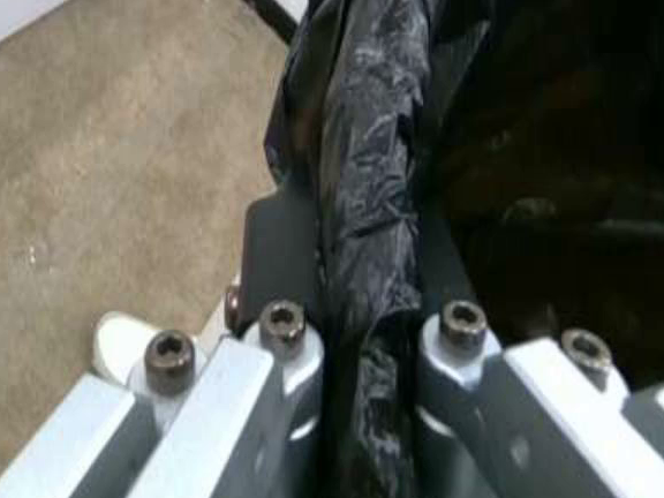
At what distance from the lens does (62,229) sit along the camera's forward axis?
691 mm

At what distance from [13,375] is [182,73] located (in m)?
0.54

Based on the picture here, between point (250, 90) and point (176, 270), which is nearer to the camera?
point (176, 270)

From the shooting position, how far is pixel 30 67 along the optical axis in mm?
770

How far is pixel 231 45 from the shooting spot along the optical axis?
1129 mm

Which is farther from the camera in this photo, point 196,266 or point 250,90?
point 250,90

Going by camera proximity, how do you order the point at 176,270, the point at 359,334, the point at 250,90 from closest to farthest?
1. the point at 359,334
2. the point at 176,270
3. the point at 250,90

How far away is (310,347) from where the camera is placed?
0.10 m

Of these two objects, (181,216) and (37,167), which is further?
(181,216)

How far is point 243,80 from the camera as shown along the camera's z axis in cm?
109.9

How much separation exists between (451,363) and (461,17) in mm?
72

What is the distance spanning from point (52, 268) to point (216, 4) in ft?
2.17

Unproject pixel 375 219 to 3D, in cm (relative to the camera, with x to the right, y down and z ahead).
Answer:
(0.8, -0.4, 10.5)

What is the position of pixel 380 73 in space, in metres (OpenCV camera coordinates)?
(0.010, -0.027, 0.115)

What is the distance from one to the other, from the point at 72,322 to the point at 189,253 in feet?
0.66

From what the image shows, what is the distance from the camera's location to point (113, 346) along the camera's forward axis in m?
0.64

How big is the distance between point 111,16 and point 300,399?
0.98 m

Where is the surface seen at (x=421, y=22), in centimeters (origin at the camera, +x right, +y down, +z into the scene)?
(1.9, -3.7, 12.2)

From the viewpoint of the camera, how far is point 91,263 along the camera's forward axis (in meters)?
0.70

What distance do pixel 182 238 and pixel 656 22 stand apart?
28.11 inches

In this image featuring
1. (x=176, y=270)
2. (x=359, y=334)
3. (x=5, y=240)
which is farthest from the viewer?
(x=176, y=270)

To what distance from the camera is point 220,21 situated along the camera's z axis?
1.15 meters

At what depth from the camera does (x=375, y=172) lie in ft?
0.35
